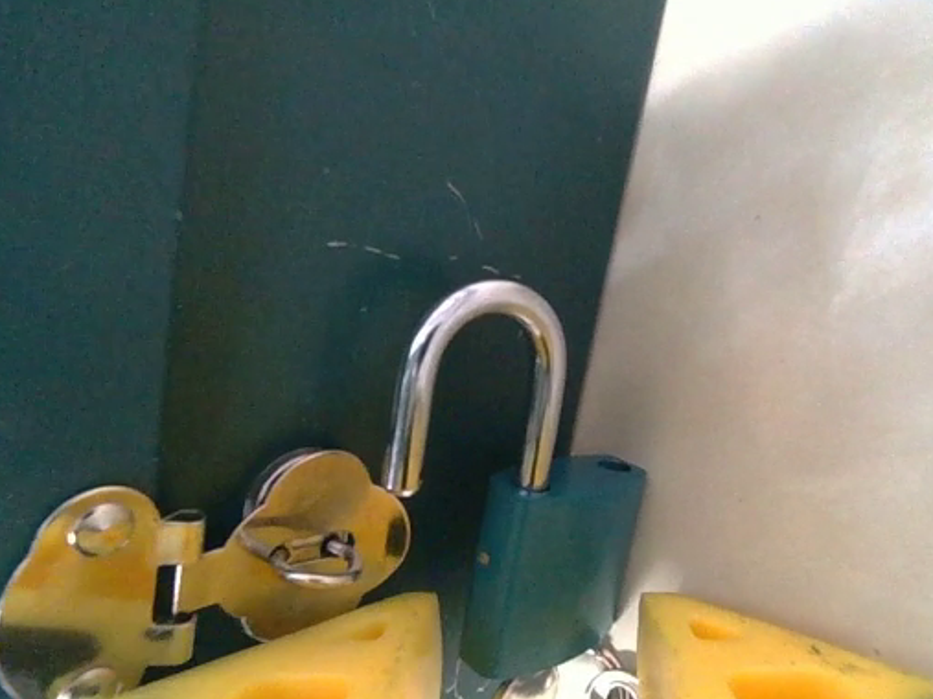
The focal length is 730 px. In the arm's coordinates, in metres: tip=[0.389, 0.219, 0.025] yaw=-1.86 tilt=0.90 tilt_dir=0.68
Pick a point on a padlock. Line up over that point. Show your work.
Padlock: pixel (558, 523)
Going straight down, the gripper lands at: (540, 628)
Offset right in the picture ≈ 0.006 m
Offset up in the picture ≈ 0.014 m
Picture right, in the arm's axes = (cos(yaw), sin(yaw)) = (cos(-1.86), sin(-1.86)) = (-0.285, -0.958)
Picture up, in the arm's axes = (-sin(yaw), cos(yaw)) = (0.958, -0.285)
Move = offset right × picture right + offset up × picture up = 0.006 × (-0.285, -0.958) + 0.014 × (0.958, -0.285) = (0.012, -0.010) m
New position = tip + move = (0.389, 0.219) + (0.012, -0.010) = (0.401, 0.209) m
Length of the move = √(0.012² + (-0.010)²) = 0.016 m
Already lined up (within 0.02 m)? 0.016 < 0.02, so yes
